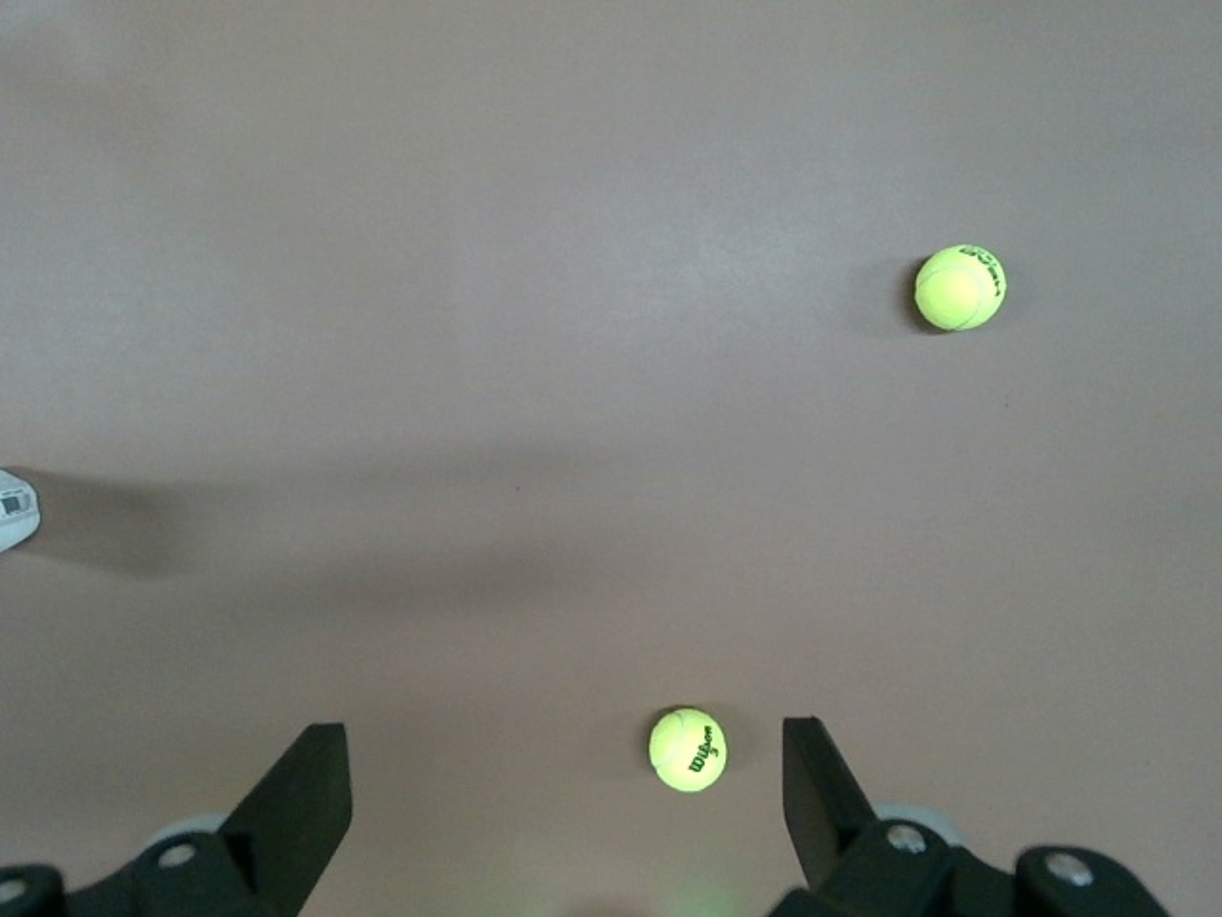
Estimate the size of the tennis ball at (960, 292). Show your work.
True size ≈ 6.5 cm
Opposite edges: (960, 245), (960, 329)
Size in pixels = 329 - 245 = 84 px
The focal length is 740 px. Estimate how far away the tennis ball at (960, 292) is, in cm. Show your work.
Distance = focal length × true size / size in pixels = 740 × 6.5 / 84 = 57.3 cm
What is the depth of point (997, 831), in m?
0.71
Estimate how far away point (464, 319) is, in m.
0.63
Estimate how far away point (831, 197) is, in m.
0.61
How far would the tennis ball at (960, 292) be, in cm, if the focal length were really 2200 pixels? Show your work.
Distance = focal length × true size / size in pixels = 2200 × 6.5 / 84 = 170.2 cm
